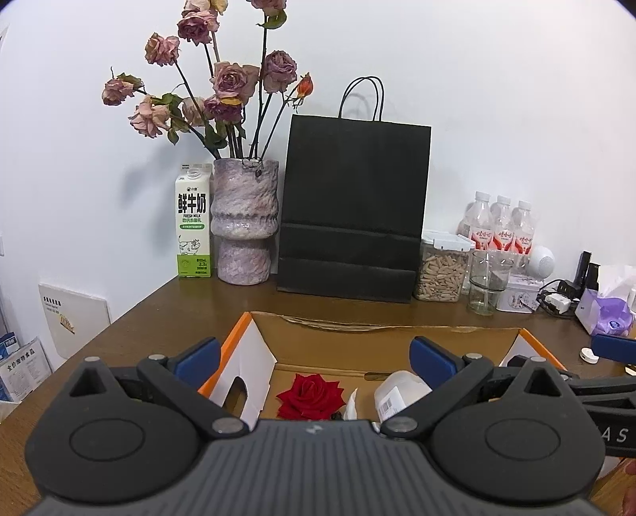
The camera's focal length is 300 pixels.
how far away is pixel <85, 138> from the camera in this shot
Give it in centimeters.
61 cm

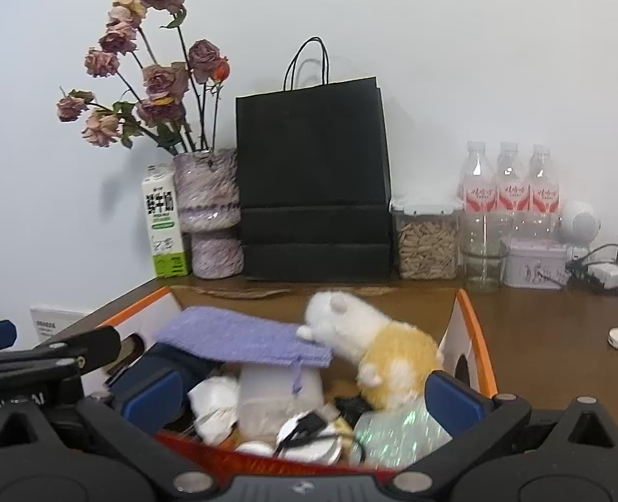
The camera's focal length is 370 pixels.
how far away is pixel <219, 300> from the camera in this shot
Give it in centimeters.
41 cm

